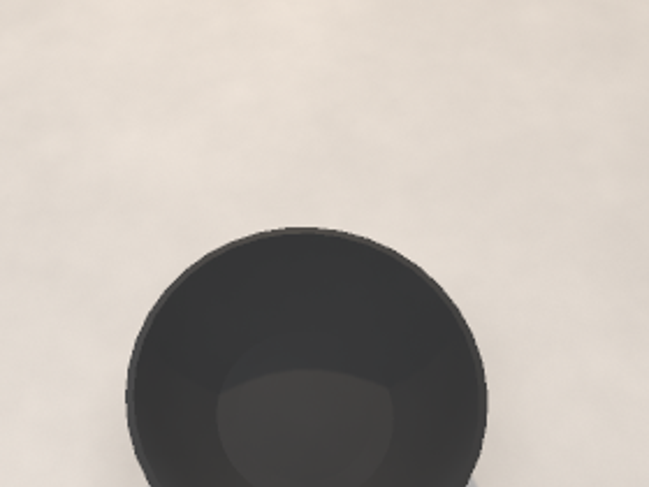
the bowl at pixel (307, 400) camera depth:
0.34 meters
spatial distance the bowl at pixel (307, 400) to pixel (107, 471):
0.08 meters
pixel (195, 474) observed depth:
0.31 meters
